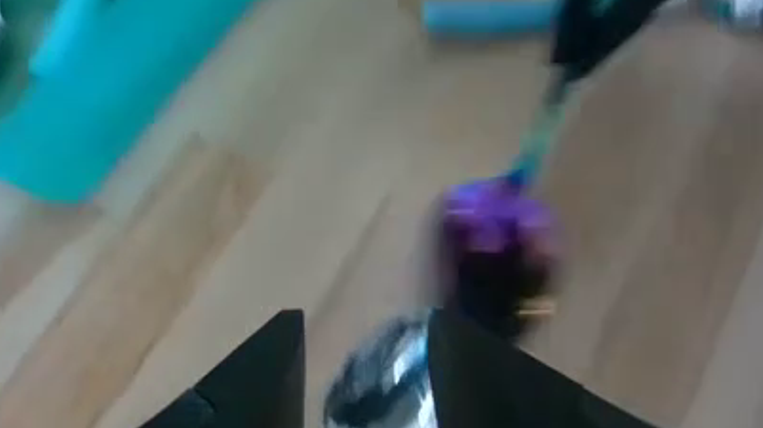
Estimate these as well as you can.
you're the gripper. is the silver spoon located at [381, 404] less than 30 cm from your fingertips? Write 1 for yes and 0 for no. 1
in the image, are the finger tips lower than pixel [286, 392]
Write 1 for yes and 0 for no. 0
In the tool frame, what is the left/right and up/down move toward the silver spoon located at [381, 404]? 1.4 cm right, 7.5 cm down
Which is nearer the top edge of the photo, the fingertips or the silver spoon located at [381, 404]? the fingertips
